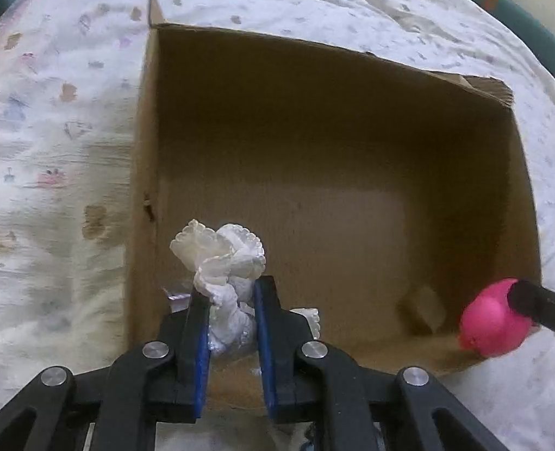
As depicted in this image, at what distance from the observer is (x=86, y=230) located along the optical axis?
0.22 meters

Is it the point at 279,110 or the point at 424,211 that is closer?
the point at 279,110

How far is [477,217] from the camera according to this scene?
0.886 ft

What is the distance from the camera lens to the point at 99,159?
252 mm

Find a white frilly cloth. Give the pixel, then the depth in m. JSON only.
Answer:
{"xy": [224, 256], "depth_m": 0.102}

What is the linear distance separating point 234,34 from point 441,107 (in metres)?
0.17

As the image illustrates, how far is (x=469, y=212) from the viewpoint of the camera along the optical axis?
0.28 m

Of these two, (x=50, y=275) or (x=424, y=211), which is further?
(x=424, y=211)

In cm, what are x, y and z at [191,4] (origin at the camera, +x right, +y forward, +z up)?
(-13.8, 47.1, 37.9)

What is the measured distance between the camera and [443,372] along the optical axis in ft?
0.52

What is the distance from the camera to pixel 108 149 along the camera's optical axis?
0.26 metres

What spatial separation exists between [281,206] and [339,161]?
0.219 ft

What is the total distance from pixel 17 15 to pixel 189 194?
343mm

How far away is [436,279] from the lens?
283 millimetres

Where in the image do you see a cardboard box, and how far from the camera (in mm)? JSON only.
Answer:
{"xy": [324, 175], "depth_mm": 268}

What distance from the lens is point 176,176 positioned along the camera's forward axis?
0.23 m

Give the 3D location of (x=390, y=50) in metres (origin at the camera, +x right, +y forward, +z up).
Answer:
(0.223, 0.546, 0.320)

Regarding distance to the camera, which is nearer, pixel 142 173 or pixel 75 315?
pixel 142 173

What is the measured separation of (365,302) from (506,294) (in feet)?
0.39
